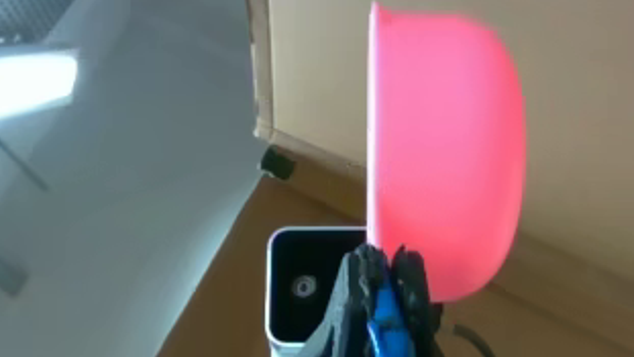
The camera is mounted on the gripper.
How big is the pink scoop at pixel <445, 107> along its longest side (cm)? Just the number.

6.1

